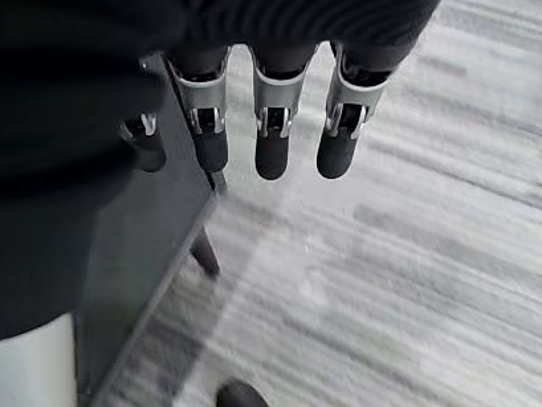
How much distance separates the camera from the spot at pixel (488,296) in millimetres? Reply in plain English.

The range from the camera to the spot at pixel (488,296) is 593 millimetres.

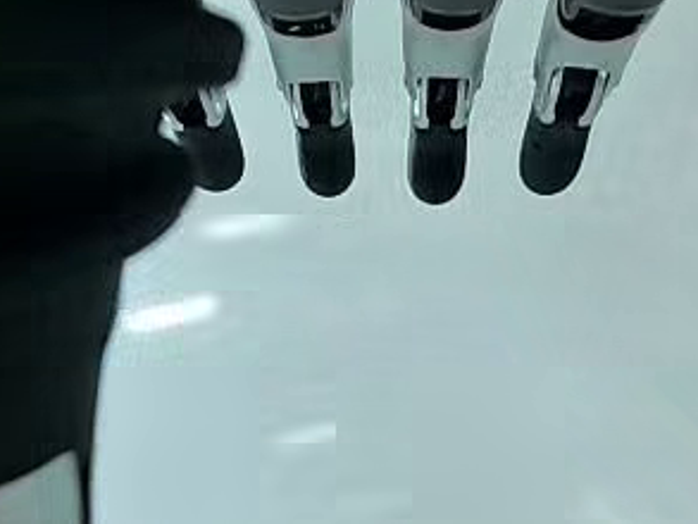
How much distance separates the camera from the spot at pixel (480,322) in millimetres? Reply in plain English.

The range from the camera to the spot at pixel (480,322) is 323 millimetres.

